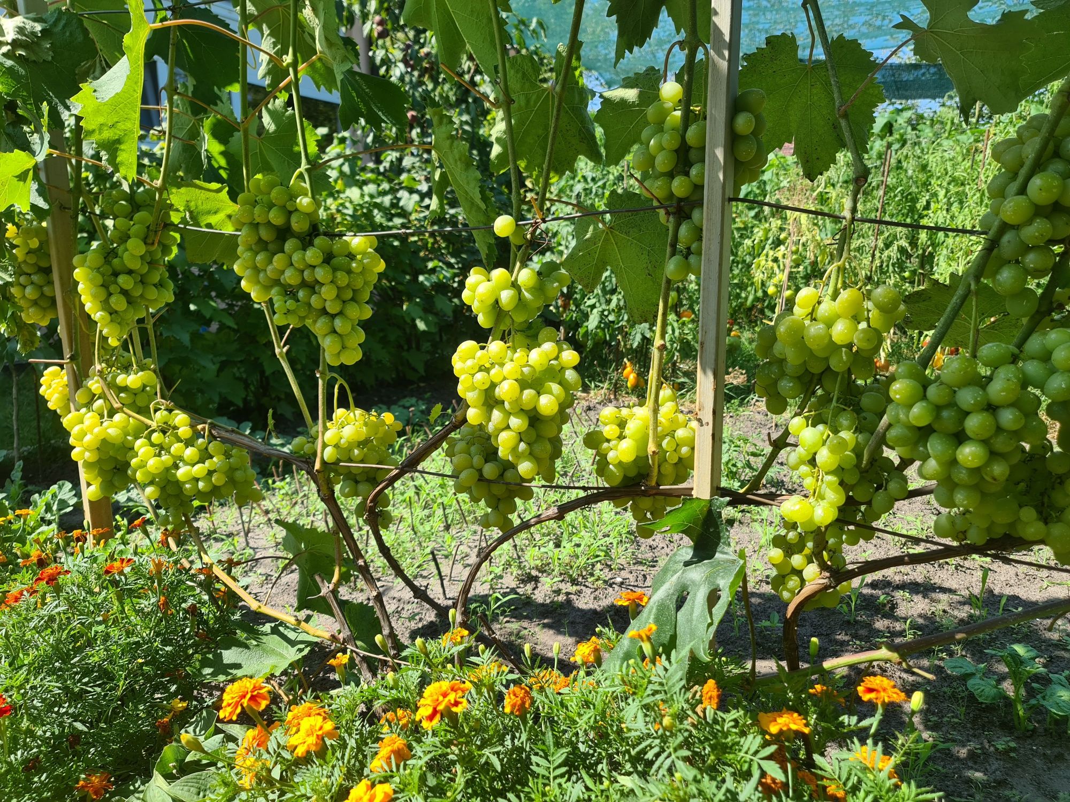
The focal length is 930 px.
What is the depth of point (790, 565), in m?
0.88
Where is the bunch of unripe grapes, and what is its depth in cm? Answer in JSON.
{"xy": [674, 173], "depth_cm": 82.1}
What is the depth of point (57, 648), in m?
1.04
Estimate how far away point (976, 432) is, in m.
0.68
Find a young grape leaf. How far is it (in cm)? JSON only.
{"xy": [689, 584], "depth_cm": 82.0}
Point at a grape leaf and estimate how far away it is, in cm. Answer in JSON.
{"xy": [462, 182], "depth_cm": 90.9}
